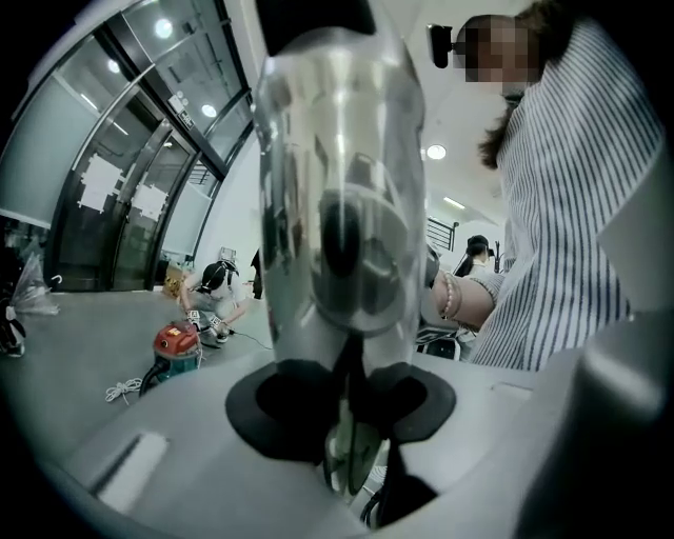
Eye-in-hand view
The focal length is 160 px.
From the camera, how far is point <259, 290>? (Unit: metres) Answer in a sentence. It's 5.32m away.
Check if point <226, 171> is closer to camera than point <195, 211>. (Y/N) N.
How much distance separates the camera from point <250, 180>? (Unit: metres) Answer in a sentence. Point <250, 180> sits about 3.52m away.
